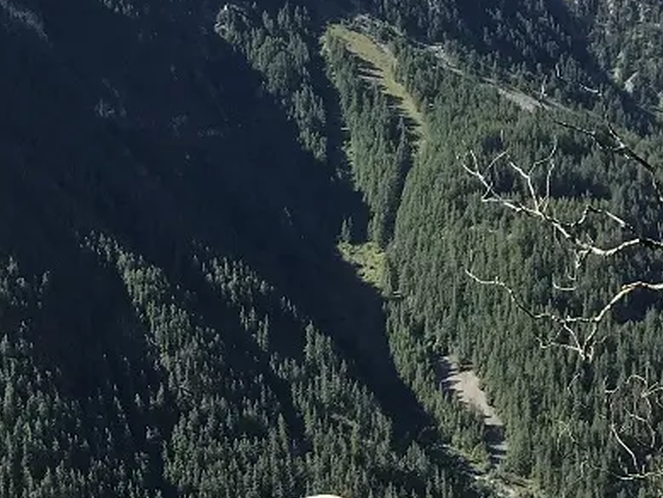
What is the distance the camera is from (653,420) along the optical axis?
8.35 metres

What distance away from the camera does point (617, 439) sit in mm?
8708

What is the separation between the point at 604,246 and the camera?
8257mm

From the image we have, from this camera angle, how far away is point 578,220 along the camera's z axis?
8277 mm
